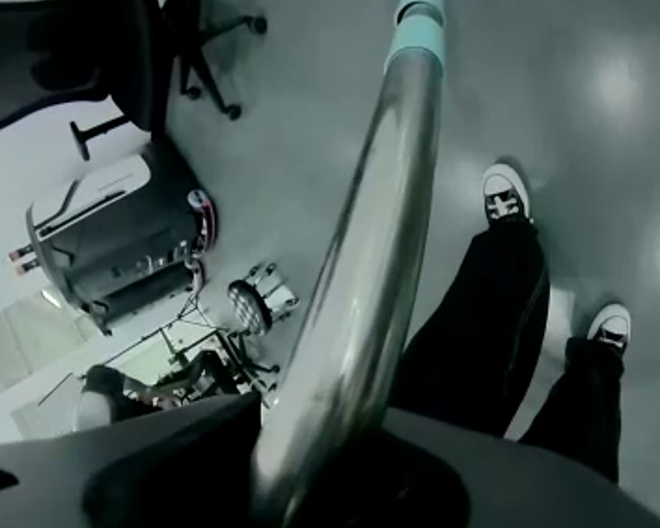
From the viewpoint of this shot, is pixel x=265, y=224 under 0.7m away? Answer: No.
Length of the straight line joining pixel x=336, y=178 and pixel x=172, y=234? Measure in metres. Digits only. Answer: 1.13
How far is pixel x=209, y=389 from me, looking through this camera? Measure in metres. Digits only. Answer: 2.02
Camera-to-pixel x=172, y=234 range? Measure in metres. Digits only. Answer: 1.53
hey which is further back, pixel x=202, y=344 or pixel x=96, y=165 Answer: pixel x=202, y=344
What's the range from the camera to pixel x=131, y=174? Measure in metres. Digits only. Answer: 1.42
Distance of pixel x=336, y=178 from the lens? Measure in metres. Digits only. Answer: 0.96
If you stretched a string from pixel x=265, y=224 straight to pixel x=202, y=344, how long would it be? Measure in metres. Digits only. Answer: 2.08
